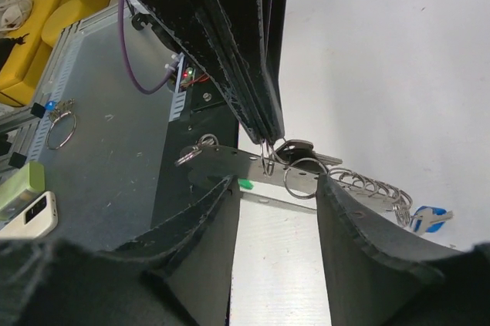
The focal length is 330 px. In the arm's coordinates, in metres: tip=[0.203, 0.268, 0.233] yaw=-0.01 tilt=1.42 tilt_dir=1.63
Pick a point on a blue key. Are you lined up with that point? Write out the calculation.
Blue key: at (430, 218)
Where the gripper would land if it went straight down: (371, 264)
Error right in the picture ≈ 0.062 m
Error up in the picture ≈ 0.038 m
Picture right, in the arm's axes = (cos(yaw), sin(yaw)) = (cos(-0.01), sin(-0.01)) = (1.000, -0.010)
Picture up, in the arm's axes = (-sin(yaw), cos(yaw)) = (0.010, 1.000)
Move = error right × picture right + error up × picture up = 0.062 × (1.000, -0.010) + 0.038 × (0.010, 1.000) = (0.062, 0.037) m
Goal = tip + move = (0.203, 0.268) + (0.062, 0.037) = (0.265, 0.305) m
Length of the move = √(0.062² + 0.037²) = 0.072 m
Lined up (within 0.02 m)? 0.072 ≥ 0.02, so no
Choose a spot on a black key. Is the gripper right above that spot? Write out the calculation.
Black key: at (296, 149)
Where the gripper would land if it went straight down: (371, 264)
Error right in the picture ≈ 0.005 m, after correcting for the viewing angle (in raw pixels, the point is left of the landing spot)
Error up in the picture ≈ 0.023 m
Picture right, in the arm's axes = (cos(yaw), sin(yaw)) = (cos(-0.01), sin(-0.01)) = (1.000, -0.010)
Picture up, in the arm's axes = (-sin(yaw), cos(yaw)) = (0.010, 1.000)
Move = error right × picture right + error up × picture up = 0.005 × (1.000, -0.010) + 0.023 × (0.010, 1.000) = (0.005, 0.023) m
Goal = tip + move = (0.203, 0.268) + (0.005, 0.023) = (0.208, 0.291) m
Length of the move = √(0.005² + 0.023²) = 0.024 m
Lined up (within 0.02 m)? 0.024 ≥ 0.02, so no
